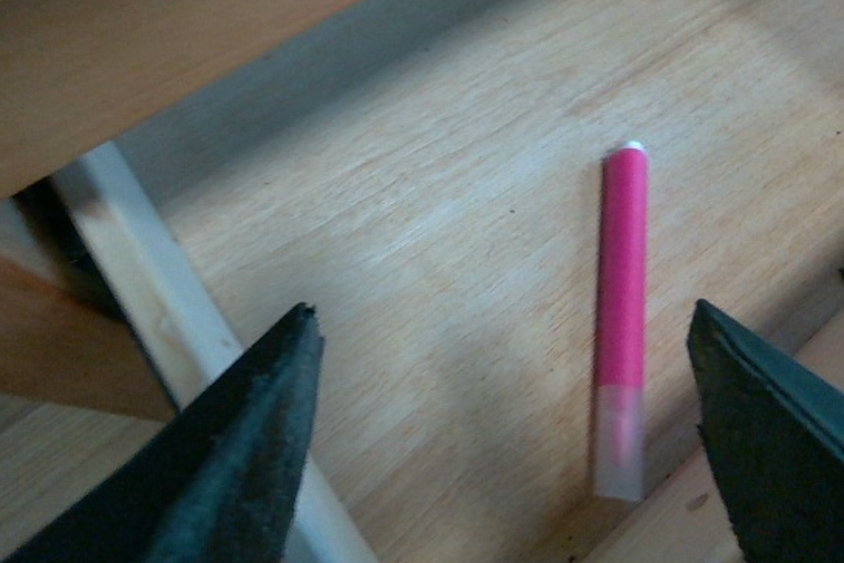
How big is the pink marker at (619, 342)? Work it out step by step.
Actual size ≈ 13.3 cm
Edges: (618, 497), (622, 146)
Apparent size = √((622 - 618)² + (497 - 146)²) = 351 px
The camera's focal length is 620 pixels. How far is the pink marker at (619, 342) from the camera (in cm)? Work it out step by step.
Distance = focal length · actual size / apparent size = 620 · 13.3 / 351 = 23.5 cm
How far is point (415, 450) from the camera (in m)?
0.210
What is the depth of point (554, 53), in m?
0.279
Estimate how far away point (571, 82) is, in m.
0.273
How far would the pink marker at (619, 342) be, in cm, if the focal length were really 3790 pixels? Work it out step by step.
Distance = focal length · actual size / apparent size = 3790 · 13.3 / 351 = 143.6 cm
